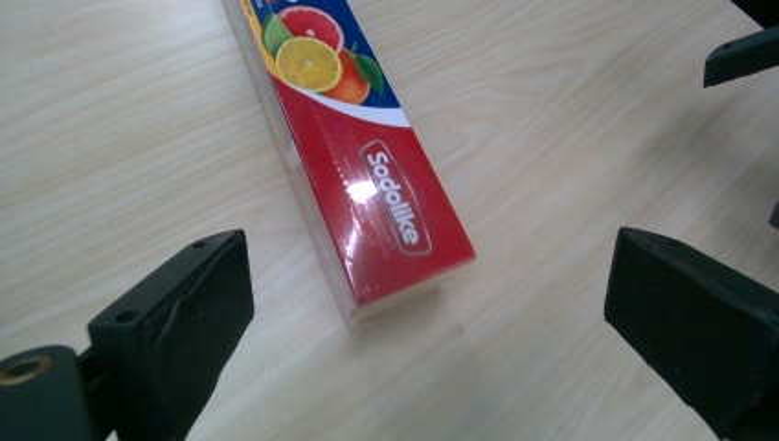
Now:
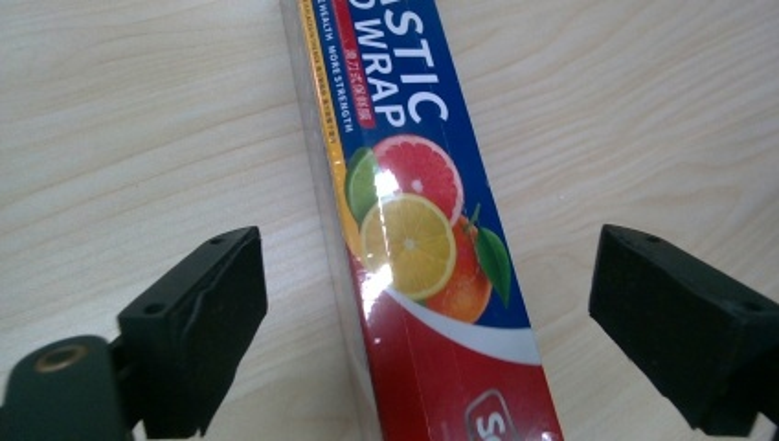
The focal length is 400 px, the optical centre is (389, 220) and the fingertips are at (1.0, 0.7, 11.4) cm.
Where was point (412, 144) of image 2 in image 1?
[304, 10]
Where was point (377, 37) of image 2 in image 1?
out of view
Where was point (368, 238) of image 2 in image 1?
[280, 63]
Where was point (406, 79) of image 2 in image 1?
out of view
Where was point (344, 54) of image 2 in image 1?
out of view
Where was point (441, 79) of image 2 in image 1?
out of view
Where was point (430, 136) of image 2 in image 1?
[317, 5]
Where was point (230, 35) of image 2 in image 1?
out of view
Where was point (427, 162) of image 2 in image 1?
[316, 20]
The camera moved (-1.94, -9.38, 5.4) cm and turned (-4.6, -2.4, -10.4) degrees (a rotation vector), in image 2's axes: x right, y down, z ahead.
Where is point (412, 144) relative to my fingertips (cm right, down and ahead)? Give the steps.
Match in image 1: (304, 10)
Lens distortion: small
Corrected for the turn = (304, 10) rotated by (4.6, 2.4, 10.4) degrees = (361, -42)
Disparity in y = -42 − 144 = -186 px
Pixels from centre = -42 − 220 = -262 px
Depth = (focal length × move down − pixels from centre × move ahead) / disparity = (400 × (-9.38) − (-262) × 5.4) / (-186) = (-3752 − (-1414.8)) / (-186) = -2337.2 / (-186) = 12.6 cm
Right of the camera = (x − centre x) × depth / focal length = (412 − 389) × 12.6 / 400 = 0.7 cm
Down from the camera = (y − centre y) × depth / focal length = (144 − 220) × 12.6 / 400 = -2.4 cm
Offset = (right, down, depth) − fingertips = (0.7, -2.4, 12.6) − (1.0, 0.7, 11.4) = (-0.3, -3.1, 1.2) cm
Would the fingertips close on that exact spot? no
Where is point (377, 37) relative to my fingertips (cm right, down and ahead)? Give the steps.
Match in image 1: out of view, so can't triangulate
Estimated depth ≈ 13.0 cm
Right of the camera = (x − centre x) × depth / focal length = (377 − 389) × 13.0 / 400 = -0.4 cm
Down from the camera = (y − centre y) × depth / focal length = (37 − 220) × 13.0 / 400 = -5.9 cm
Offset = (right, down, depth) − fingertips = (-0.4, -5.9, 13.0) − (1.0, 0.7, 11.4) = (-1.4, -6.6, 1.6) cm
Would the fingertips close on that exact spot? no
